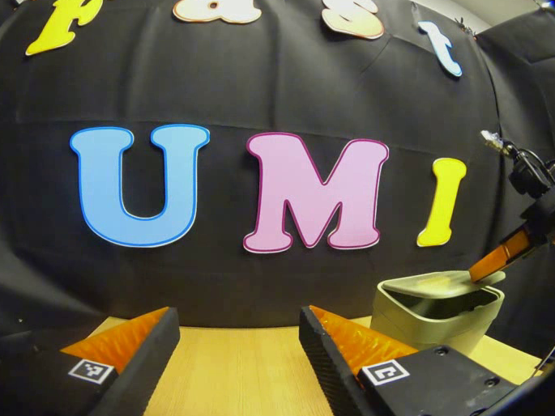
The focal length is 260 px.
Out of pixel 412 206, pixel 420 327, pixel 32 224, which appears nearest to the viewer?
pixel 420 327

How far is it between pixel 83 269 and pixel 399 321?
0.71 m

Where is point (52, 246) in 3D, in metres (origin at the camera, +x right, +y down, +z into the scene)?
(-0.568, 0.124, 0.475)

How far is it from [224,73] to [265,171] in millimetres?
283

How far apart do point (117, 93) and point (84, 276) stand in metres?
0.54

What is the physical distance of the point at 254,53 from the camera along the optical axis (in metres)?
0.53

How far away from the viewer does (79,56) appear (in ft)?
1.34

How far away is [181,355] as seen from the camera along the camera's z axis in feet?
1.74

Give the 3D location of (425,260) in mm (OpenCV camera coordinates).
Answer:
(476, 189, 717)

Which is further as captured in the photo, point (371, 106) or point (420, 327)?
point (371, 106)

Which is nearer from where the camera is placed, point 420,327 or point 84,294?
point 420,327

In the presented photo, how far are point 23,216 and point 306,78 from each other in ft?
2.77

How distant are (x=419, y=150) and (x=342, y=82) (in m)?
0.30

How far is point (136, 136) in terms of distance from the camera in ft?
1.62

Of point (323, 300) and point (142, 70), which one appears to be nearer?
point (142, 70)

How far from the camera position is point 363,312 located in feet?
2.34

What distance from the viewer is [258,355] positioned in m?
0.57

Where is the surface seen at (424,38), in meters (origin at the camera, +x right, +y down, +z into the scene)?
(0.542, -0.635, 0.599)

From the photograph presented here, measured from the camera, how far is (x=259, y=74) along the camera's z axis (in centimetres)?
53.6

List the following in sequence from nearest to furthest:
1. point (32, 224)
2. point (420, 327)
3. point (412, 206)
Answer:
point (420, 327), point (32, 224), point (412, 206)

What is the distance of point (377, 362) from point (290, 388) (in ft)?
1.72

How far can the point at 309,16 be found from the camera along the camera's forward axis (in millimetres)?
531

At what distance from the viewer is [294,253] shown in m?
0.63
